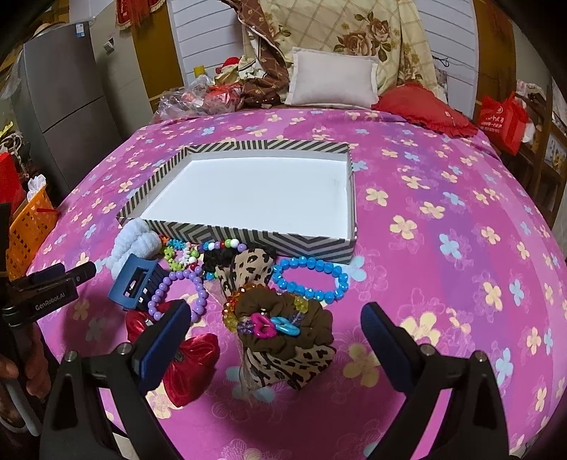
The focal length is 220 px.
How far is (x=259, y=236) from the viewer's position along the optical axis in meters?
0.210

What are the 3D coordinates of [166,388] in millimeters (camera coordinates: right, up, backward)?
(-86, -119, -130)

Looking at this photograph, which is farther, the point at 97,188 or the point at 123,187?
the point at 97,188

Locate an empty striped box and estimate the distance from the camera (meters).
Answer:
(254, 197), 0.304 meters

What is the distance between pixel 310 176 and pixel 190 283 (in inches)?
9.22

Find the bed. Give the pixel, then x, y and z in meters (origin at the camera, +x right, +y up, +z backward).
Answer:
[443,219], at (0.240, 0.031, -0.236)

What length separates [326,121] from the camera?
0.473 m

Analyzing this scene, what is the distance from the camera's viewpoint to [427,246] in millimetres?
212

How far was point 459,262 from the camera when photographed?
18.8 centimetres

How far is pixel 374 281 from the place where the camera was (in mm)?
195

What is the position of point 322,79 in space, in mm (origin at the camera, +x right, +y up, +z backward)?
(213, 703, -727)

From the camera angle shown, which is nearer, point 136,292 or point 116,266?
point 136,292

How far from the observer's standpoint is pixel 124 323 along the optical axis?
19.0cm

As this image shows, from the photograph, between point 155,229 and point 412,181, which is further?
point 412,181

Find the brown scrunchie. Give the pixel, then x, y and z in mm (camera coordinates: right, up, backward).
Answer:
(263, 303), at (-8, -49, -168)

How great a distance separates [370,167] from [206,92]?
933 mm

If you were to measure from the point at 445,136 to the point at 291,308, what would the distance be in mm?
700

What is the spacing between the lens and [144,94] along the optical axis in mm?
1088

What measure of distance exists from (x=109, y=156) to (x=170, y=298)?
2.522 ft

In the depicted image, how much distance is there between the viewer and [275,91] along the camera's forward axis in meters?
0.787
